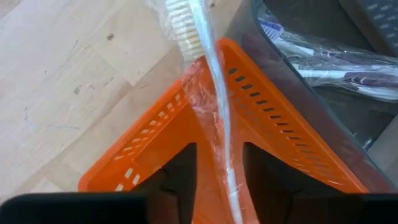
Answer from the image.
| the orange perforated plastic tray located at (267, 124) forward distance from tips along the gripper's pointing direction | 0.04 m. |
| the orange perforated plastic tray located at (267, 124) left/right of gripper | Right. |
